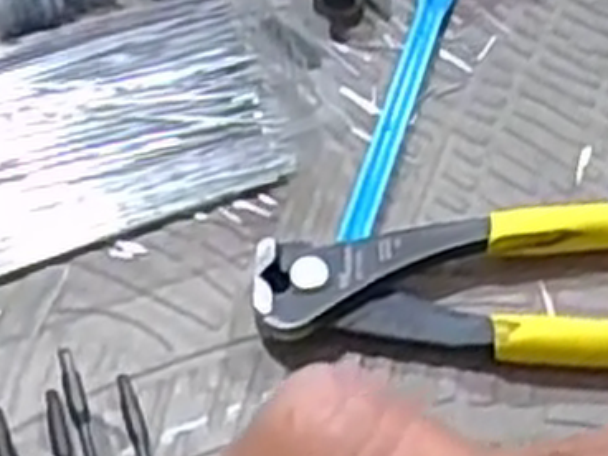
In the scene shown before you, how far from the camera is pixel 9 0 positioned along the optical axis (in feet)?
1.287

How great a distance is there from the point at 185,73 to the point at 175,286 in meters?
0.074

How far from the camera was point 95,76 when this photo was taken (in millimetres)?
391

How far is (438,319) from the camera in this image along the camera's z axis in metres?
0.334

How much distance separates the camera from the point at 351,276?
0.335m

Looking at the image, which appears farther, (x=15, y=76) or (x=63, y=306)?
(x=15, y=76)

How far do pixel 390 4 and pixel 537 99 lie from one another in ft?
0.191

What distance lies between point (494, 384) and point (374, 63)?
11.2cm

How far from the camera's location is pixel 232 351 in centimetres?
34.1

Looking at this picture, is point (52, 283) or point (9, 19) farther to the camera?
point (9, 19)

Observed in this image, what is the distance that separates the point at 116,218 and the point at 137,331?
3.7cm

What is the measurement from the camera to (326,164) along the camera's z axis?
371mm

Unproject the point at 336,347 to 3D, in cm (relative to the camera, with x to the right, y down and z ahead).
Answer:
(0.8, 3.1, 33.8)

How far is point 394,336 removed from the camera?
1.088ft

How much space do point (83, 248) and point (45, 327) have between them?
1.02 inches

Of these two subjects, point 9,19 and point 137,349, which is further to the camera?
point 9,19

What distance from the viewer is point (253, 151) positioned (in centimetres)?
37.5

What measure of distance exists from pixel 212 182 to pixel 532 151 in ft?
0.303

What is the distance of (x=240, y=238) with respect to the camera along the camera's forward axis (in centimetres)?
36.0

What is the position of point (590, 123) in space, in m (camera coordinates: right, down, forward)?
(0.084, -0.031, 0.373)

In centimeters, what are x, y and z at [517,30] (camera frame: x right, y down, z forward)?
(6.6, -6.1, 39.5)
